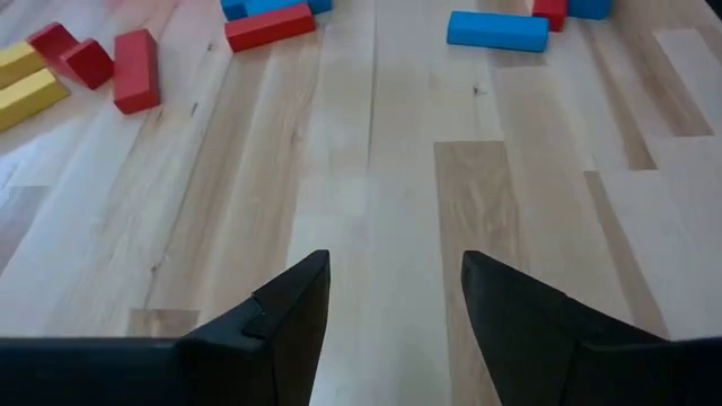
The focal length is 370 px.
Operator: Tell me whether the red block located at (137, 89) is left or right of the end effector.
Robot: Left.
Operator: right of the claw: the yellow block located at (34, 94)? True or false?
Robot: False.
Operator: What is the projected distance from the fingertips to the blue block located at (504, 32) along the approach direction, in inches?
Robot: 8.2 in.
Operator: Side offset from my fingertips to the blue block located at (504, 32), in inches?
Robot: Right: 3.8 in.
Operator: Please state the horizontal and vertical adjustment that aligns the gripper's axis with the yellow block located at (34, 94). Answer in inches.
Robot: Left: 10.7 in, then up: 1.6 in.
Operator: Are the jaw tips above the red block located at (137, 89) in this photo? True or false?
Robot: False.
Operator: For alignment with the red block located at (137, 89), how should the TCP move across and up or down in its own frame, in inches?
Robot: Left: 7.3 in, then up: 1.8 in.
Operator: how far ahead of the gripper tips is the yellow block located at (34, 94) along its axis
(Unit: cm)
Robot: 20.1 cm.
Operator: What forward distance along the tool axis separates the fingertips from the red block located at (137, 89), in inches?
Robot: 7.7 in.
